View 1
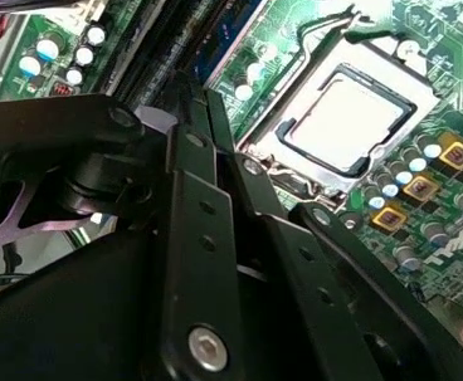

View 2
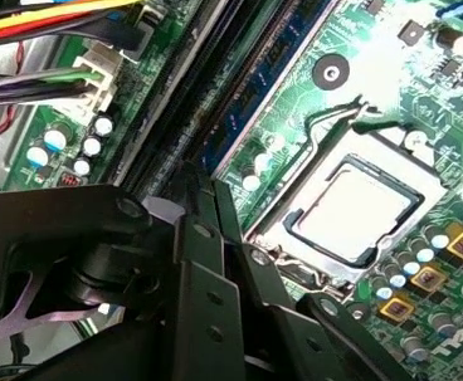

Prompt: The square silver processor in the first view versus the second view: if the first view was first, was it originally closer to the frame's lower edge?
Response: no

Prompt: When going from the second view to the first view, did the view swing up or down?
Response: down

